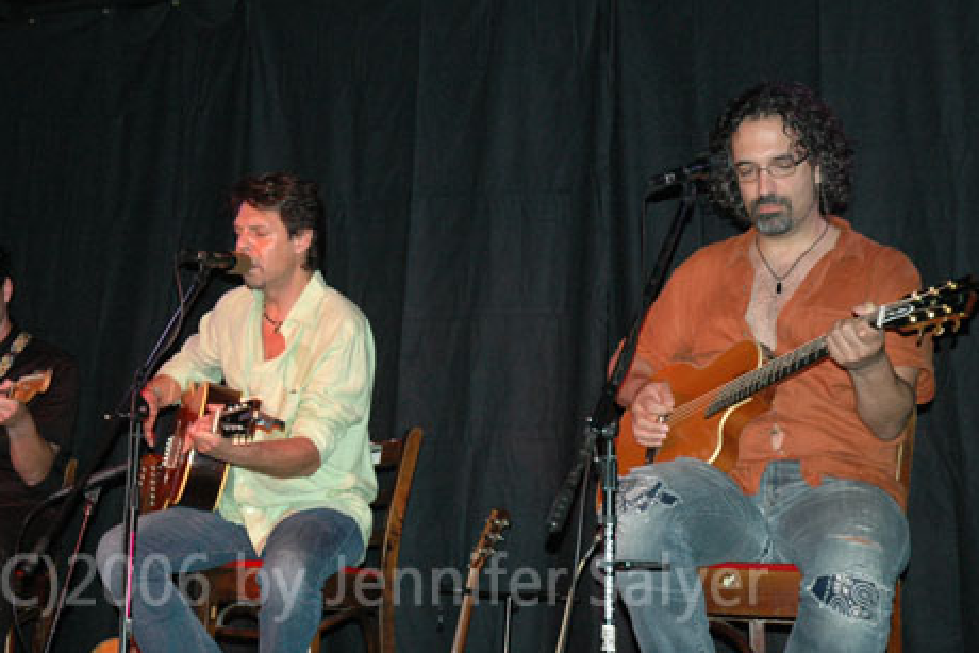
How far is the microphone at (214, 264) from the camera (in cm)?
370.3
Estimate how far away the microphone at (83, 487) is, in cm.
404.7
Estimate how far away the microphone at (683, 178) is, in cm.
314.5
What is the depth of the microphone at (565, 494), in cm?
290.8
